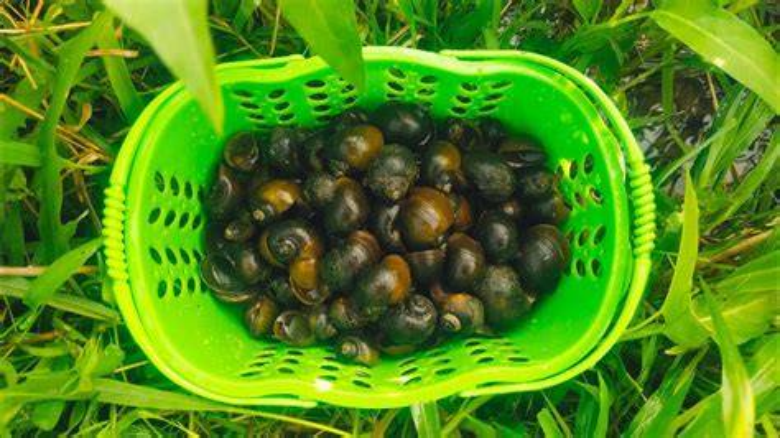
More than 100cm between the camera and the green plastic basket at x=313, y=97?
Nope.
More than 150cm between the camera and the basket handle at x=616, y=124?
Nope.
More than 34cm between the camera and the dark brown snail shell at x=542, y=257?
Yep.
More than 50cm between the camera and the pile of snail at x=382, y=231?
Yep.
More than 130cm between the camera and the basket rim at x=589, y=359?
Nope.
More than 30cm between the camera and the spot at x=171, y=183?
Yep.
